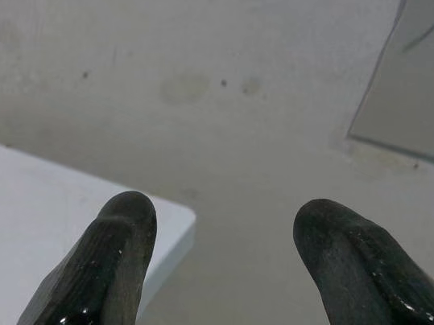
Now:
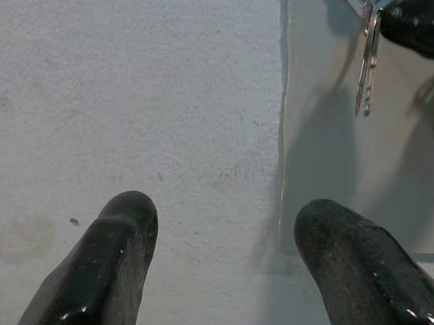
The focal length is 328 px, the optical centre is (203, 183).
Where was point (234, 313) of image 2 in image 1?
[302, 174]
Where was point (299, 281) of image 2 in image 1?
[354, 161]
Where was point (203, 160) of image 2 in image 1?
[325, 62]
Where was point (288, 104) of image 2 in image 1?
[393, 38]
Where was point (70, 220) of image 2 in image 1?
[221, 81]
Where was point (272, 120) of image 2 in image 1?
[379, 46]
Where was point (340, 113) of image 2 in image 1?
[422, 51]
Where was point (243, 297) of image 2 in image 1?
[313, 163]
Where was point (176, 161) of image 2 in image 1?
[308, 58]
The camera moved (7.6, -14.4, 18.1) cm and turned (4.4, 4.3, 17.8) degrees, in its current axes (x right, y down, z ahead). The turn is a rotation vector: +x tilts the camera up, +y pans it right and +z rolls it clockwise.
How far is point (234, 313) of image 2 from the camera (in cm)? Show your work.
Same point in image 1: (302, 174)
Lens distortion: small
With the camera's turn undone = (302, 174) rotated by (-4.4, -4.3, -17.8) degrees = (272, 173)
Shift in y = 173 - 313 = -140 px
Pixels from centre = 173 - 183 = -10 px
Depth = (focal length * move down - pixels from centre * move ahead) / shift = (328 * (-14.4) - (-10) * 18.1) / (-140) = (-4723.2 - (-181)) / (-140) = -4542.2 / (-140) = 32.4 cm
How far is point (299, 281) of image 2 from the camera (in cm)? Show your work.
Same point in image 1: (354, 161)
Lens distortion: small
With the camera's turn undone = (354, 161) rotated by (-4.4, -4.3, -17.8) degrees = (315, 146)
Shift in y = 146 - 281 = -135 px
Pixels from centre = 146 - 183 = -37 px
Depth = (focal length * move down - pixels from centre * move ahead) / shift = (328 * (-14.4) - (-37) * 18.1) / (-135) = (-4723.2 - (-669.7)) / (-135) = -4053.5 / (-135) = 30.0 cm
